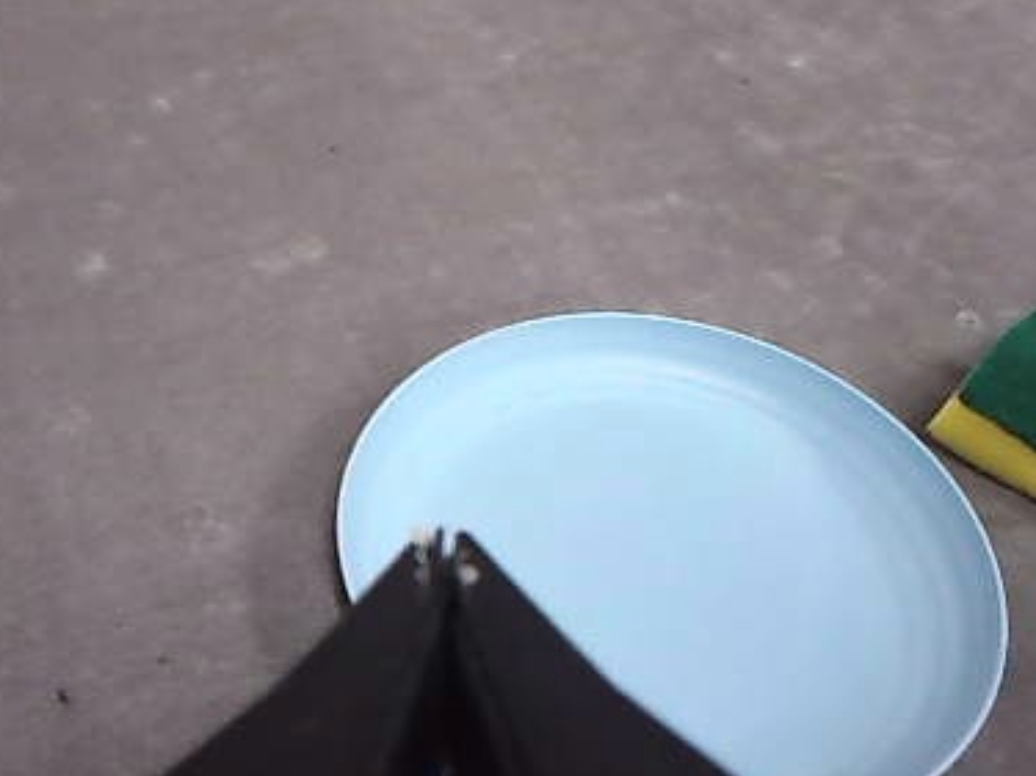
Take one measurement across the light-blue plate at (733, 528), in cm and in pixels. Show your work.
Real size ≈ 20.3 cm
Opposite edges: (399, 388), (995, 684)
Apparent size = √((995 - 399)² + (684 - 388)²) = 665 px
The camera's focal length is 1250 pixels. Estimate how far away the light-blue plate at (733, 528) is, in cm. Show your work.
Distance = focal length × real size / apparent size = 1250 × 20.3 / 665 = 38.2 cm
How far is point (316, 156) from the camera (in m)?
0.583
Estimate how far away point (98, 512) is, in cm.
41.1
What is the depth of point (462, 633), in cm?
10.7
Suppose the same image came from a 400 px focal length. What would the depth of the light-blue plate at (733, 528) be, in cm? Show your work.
Distance = focal length × real size / apparent size = 400 × 20.3 / 665 = 12.2 cm
